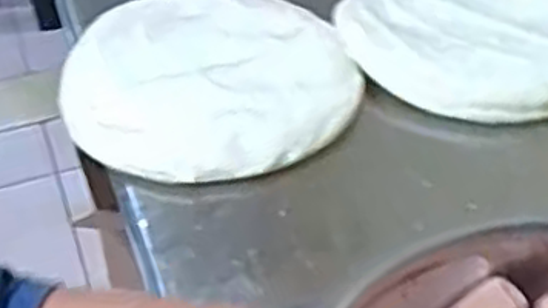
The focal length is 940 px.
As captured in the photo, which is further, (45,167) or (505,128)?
(45,167)

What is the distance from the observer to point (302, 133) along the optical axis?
23.16 inches

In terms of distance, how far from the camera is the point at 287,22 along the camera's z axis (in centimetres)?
68.3

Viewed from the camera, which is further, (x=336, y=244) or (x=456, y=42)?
(x=456, y=42)

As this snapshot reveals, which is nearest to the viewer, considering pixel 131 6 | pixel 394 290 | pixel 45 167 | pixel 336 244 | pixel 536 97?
pixel 394 290

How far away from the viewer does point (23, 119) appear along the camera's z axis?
5.706 feet

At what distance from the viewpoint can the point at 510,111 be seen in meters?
0.612

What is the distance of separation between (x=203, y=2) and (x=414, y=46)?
16.3cm

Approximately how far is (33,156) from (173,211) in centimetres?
119.0

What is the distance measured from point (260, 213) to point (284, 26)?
7.02 inches

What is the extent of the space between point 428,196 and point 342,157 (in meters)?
0.058

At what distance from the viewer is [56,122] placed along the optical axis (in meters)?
1.703

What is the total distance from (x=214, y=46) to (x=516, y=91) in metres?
0.206

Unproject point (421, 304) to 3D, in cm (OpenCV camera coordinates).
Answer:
(7.3, 7.4, 47.2)

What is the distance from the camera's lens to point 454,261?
484 millimetres

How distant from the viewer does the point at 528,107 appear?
24.07 inches

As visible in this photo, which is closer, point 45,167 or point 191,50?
point 191,50

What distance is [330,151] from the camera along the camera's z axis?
1.956 ft

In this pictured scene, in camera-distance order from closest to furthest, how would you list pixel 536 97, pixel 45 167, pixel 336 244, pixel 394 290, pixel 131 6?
pixel 394 290
pixel 336 244
pixel 536 97
pixel 131 6
pixel 45 167

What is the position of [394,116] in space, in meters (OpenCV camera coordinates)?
(0.079, -0.025, 0.621)

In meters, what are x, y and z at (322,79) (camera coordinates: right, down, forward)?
(0.032, -0.049, 0.621)

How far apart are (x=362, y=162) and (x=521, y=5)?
0.612 ft

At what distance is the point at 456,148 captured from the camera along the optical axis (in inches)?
23.72
